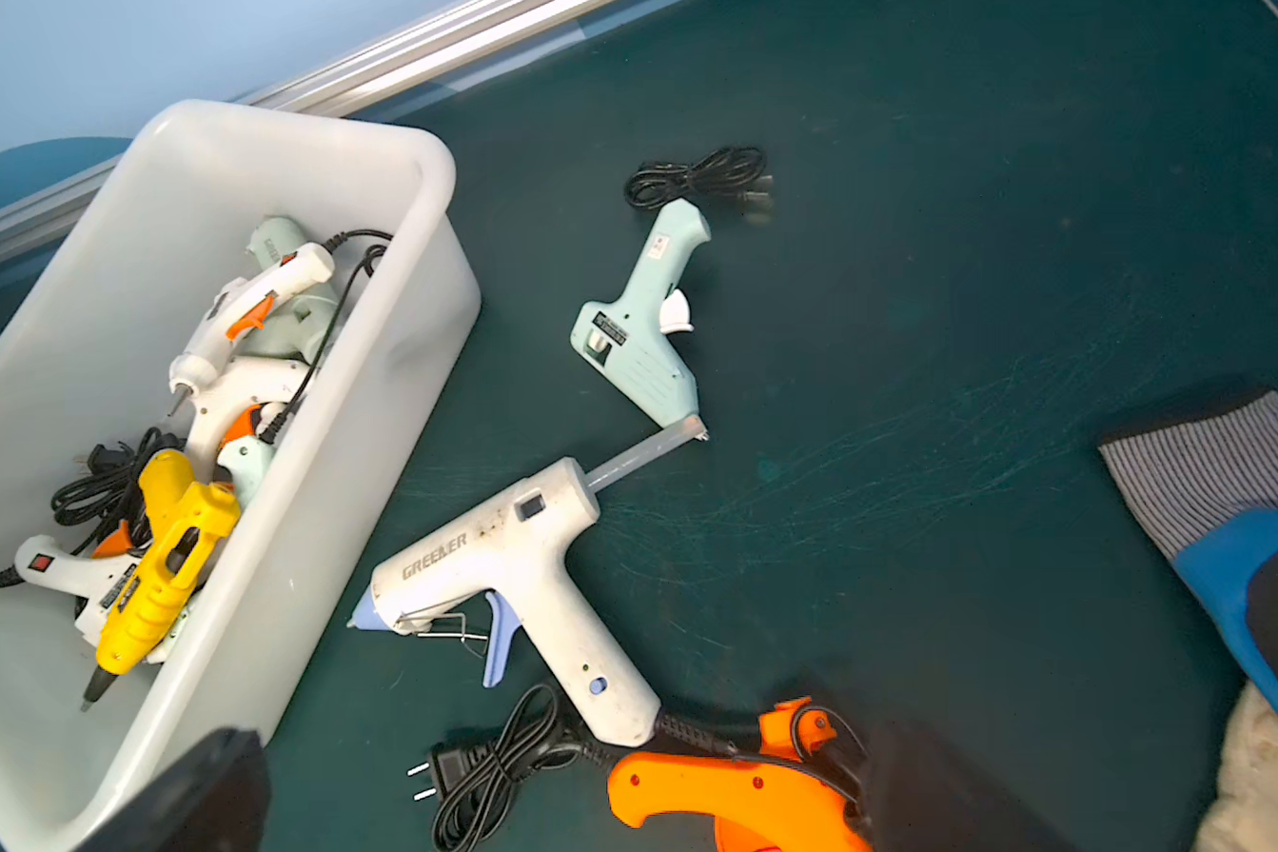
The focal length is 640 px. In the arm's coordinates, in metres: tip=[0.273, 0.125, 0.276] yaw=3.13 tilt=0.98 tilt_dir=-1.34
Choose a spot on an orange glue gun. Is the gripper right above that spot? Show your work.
Orange glue gun: at (777, 808)
Going straight down, the gripper lands at: (736, 762)
Error right in the picture ≈ 0.016 m
Error up in the picture ≈ -0.017 m
Picture right, in the arm's axes = (cos(yaw), sin(yaw)) = (cos(3.13), sin(3.13)) = (-1.000, 0.012)
Picture up, in the arm's axes = (-sin(yaw), cos(yaw)) = (-0.012, -1.000)
Move = error right × picture right + error up × picture up = 0.016 × (-1.000, 0.012) + (-0.017) × (-0.012, -1.000) = (-0.016, 0.017) m
New position = tip + move = (0.273, 0.125) + (-0.016, 0.017) = (0.257, 0.142) m
Length of the move = √((-0.016)² + 0.017²) = 0.023 m
Lined up (within 0.02 m)? 0.023 ≥ 0.02, so no
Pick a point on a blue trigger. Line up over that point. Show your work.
Blue trigger: at (505, 622)
Going straight down, the gripper lands at: (736, 762)
Error right in the picture ≈ -0.121 m
Error up in the picture ≈ 0.067 m
Picture right, in the arm's axes = (cos(yaw), sin(yaw)) = (cos(3.13), sin(3.13)) = (-1.000, 0.012)
Picture up, in the arm's axes = (-sin(yaw), cos(yaw)) = (-0.012, -1.000)
Move = error right × picture right + error up × picture up = -0.121 × (-1.000, 0.012) + 0.067 × (-0.012, -1.000) = (0.120, -0.068) m
New position = tip + move = (0.273, 0.125) + (0.120, -0.068) = (0.393, 0.057) m
Length of the move = √(0.120² + (-0.068)²) = 0.138 m
Lined up before moving (within 0.02 m)? 0.138 ≥ 0.02, so no
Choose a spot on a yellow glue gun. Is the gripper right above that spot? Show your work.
Yellow glue gun: at (194, 511)
Going straight down, the gripper lands at: (736, 762)
Error right in the picture ≈ -0.295 m
Error up in the picture ≈ 0.124 m
Picture right, in the arm's axes = (cos(yaw), sin(yaw)) = (cos(3.13), sin(3.13)) = (-1.000, 0.012)
Picture up, in the arm's axes = (-sin(yaw), cos(yaw)) = (-0.012, -1.000)
Move = error right × picture right + error up × picture up = -0.295 × (-1.000, 0.012) + 0.124 × (-0.012, -1.000) = (0.294, -0.128) m
New position = tip + move = (0.273, 0.125) + (0.294, -0.128) = (0.567, -0.003) m
Length of the move = √(0.294² + (-0.128)²) = 0.321 m
Lined up (within 0.02 m)? 0.321 ≥ 0.02, so no
